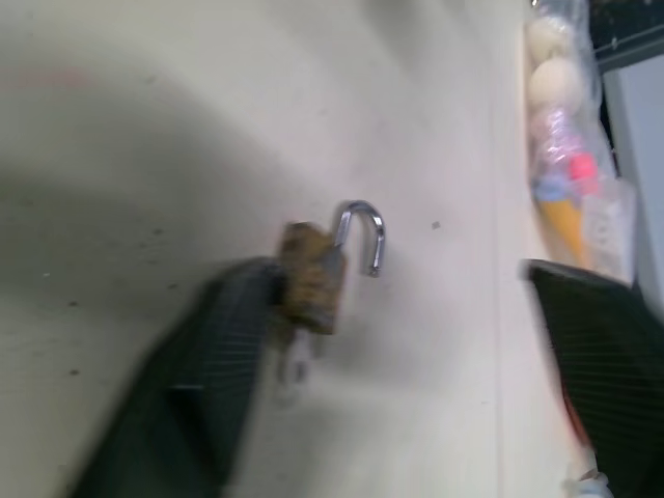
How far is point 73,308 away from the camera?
72mm

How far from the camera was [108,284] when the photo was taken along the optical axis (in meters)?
0.078

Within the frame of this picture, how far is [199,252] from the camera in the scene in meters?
0.094

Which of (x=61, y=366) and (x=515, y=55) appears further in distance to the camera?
(x=515, y=55)

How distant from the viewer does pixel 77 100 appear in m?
0.078

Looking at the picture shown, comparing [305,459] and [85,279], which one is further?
[305,459]

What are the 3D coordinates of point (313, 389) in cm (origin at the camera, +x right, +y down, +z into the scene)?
(-0.4, 3.8, 11.1)

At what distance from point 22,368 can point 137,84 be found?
59mm

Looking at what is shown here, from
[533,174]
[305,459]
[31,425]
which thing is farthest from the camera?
[533,174]

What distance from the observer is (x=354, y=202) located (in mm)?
134

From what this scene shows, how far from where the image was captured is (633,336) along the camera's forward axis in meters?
0.066

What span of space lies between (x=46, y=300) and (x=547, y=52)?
427mm

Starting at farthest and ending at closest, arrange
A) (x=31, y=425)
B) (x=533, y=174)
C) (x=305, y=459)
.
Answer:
(x=533, y=174), (x=305, y=459), (x=31, y=425)

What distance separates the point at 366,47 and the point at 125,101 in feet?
0.342

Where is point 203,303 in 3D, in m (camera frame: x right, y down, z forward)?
(-0.023, 0.010, 0.076)

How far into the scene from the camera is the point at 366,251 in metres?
0.136

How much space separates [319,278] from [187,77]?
0.056 metres

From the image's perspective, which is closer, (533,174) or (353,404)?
(353,404)

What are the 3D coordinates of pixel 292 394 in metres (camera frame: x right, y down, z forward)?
(-0.009, 0.038, 0.105)

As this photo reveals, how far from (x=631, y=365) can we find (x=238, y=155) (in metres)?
0.092

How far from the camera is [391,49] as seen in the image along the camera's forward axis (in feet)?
0.568

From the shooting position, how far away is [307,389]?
109 millimetres

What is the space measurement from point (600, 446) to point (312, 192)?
89 millimetres
